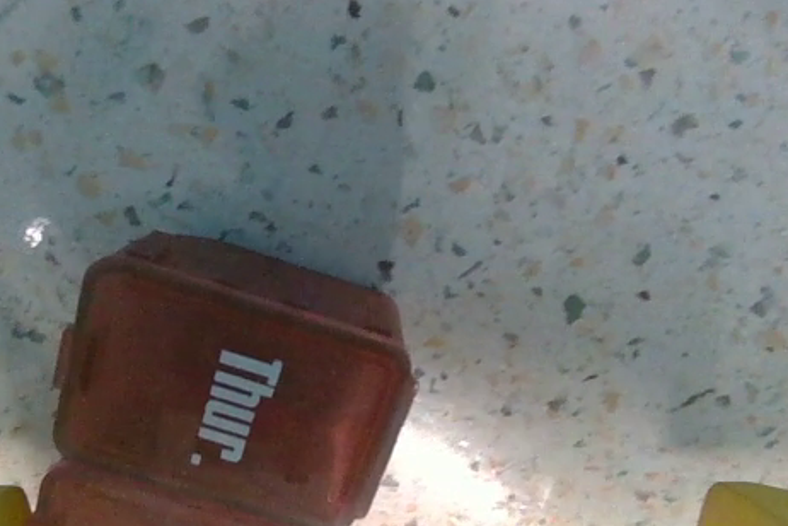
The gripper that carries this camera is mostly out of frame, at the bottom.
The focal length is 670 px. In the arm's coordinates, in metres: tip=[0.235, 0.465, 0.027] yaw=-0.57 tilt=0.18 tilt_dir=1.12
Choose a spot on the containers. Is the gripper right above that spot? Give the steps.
Containers: at (232, 400)
Where the gripper would land: (363, 518)
Offset right in the picture ~ -0.015 m
Offset up in the picture ~ 0.022 m
Picture right, in the arm's axes = (cos(yaw), sin(yaw)) = (cos(-0.57), sin(-0.57)) = (0.842, -0.540)
Picture up, in the arm's axes = (-sin(yaw), cos(yaw)) = (0.540, 0.842)
Move = offset right * picture right + offset up * picture up = -0.015 * (0.842, -0.540) + 0.022 * (0.540, 0.842) = (-0.001, 0.027) m
Goal = tip + move = (0.235, 0.465) + (-0.001, 0.027) = (0.234, 0.492) m
Distance to move = sqrt((-0.001)**2 + 0.027**2) = 0.027 m
Lined up (within 0.02 m)? 0.027 >= 0.02, so no
